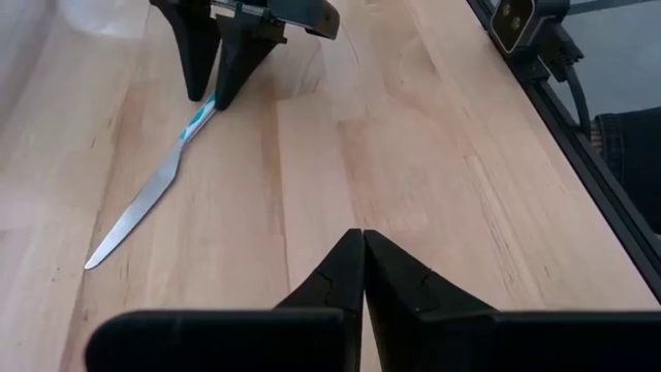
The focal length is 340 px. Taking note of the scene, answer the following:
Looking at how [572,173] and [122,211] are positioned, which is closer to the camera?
[572,173]

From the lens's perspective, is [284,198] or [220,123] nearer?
[284,198]

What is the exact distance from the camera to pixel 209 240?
0.225 metres

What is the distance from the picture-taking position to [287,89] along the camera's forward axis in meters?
0.290

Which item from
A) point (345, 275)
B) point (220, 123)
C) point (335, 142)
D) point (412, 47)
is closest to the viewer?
point (345, 275)

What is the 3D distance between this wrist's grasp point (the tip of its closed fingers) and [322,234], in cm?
11.1

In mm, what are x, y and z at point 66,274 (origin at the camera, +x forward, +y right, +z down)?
(223, -179, 57)

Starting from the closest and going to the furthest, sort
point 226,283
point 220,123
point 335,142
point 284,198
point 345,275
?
point 345,275 < point 226,283 < point 284,198 < point 335,142 < point 220,123

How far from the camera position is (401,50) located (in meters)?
0.301

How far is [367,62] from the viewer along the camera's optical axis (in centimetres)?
29.7

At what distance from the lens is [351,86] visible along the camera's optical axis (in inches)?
11.21

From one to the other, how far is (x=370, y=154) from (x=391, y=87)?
7.1 centimetres

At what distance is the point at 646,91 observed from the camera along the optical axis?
4.009ft

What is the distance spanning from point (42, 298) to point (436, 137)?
0.949 ft

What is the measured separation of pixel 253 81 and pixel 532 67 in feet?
0.768

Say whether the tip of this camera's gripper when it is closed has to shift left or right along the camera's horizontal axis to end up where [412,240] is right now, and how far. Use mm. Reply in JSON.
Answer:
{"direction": "right", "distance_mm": 40}

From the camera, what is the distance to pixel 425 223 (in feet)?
0.705

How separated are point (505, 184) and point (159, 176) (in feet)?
0.826

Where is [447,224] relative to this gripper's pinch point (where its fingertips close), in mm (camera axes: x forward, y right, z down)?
(103, 63, 3)

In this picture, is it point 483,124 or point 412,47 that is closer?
point 483,124

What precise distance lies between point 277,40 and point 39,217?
227 millimetres

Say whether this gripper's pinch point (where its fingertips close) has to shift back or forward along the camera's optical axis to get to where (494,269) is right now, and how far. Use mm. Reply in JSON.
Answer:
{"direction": "forward", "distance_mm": 87}

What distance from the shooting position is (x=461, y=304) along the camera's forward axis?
60 millimetres

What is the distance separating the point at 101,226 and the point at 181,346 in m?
0.255

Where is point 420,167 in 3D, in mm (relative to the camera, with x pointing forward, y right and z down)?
(237, 62, -15)

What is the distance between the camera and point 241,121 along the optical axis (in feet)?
0.908

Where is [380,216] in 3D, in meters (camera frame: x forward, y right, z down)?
(0.221, 0.031, 0.018)
